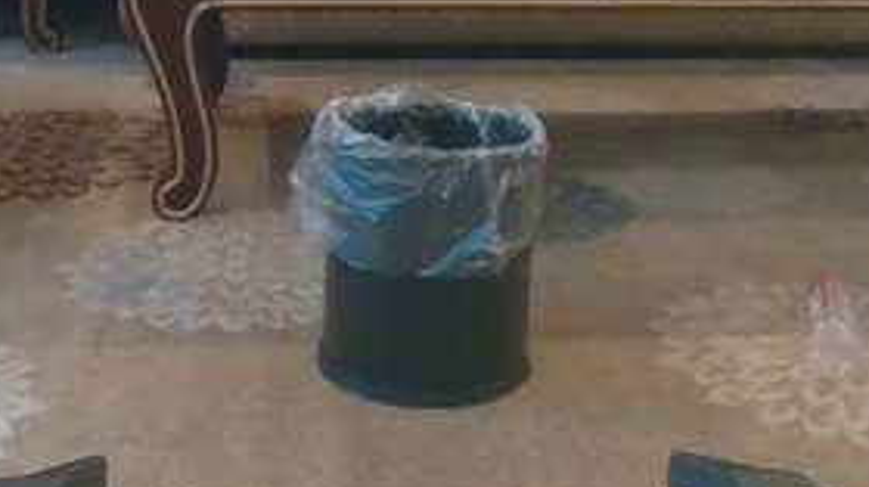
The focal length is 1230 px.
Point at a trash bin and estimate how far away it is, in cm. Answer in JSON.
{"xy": [417, 181], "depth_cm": 116.1}
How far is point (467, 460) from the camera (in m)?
1.13
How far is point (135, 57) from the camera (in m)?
2.88
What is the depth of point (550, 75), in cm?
281.4
